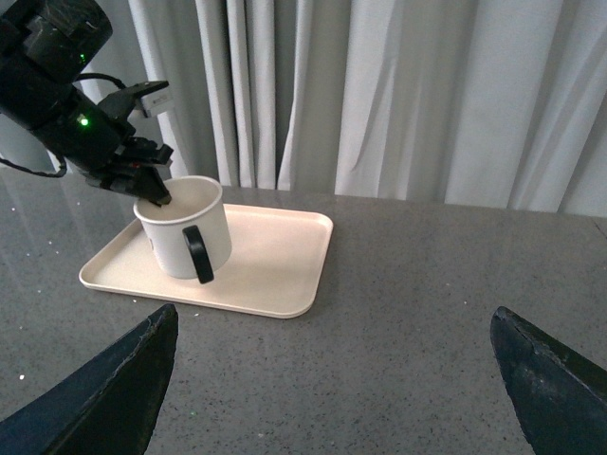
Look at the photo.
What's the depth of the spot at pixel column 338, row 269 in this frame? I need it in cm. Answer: about 50.2 cm
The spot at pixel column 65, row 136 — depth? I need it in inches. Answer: about 12.6 in
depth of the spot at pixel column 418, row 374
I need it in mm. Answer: about 363 mm
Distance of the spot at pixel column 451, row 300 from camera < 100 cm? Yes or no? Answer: yes
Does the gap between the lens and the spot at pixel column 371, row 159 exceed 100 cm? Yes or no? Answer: no
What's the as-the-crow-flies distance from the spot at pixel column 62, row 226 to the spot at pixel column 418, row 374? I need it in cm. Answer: about 57.3 cm
